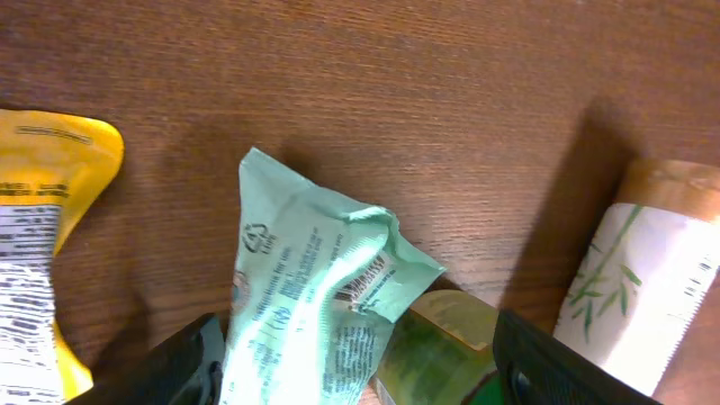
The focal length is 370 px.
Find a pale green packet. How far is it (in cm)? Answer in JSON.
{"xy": [333, 275], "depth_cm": 11.5}
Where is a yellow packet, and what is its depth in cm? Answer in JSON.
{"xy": [61, 150], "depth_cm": 11.3}
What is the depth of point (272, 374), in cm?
11.4
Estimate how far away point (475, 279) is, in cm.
18.5
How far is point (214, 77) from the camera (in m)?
0.133
